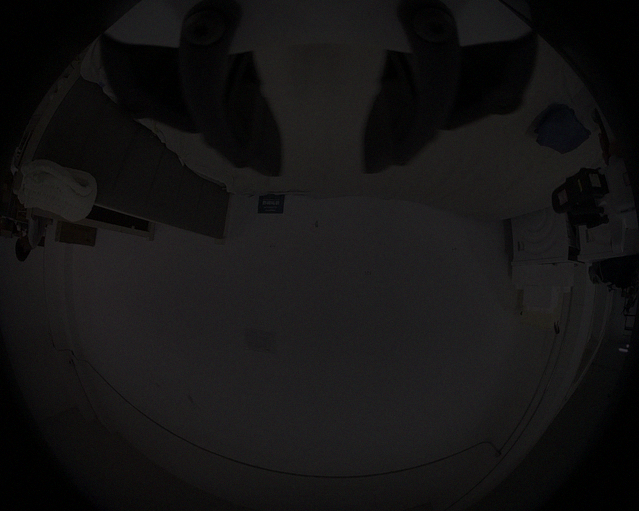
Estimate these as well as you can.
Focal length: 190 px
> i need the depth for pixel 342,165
29.2 in
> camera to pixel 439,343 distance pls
42.8 in
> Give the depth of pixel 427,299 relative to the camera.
43.9 in
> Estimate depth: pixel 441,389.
41.5 in
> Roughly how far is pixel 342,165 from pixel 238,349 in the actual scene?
51.5 in
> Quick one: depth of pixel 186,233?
47.7 in
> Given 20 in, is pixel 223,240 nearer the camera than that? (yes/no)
No
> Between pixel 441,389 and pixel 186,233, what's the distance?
93.0 in
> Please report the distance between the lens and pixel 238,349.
45.3 in
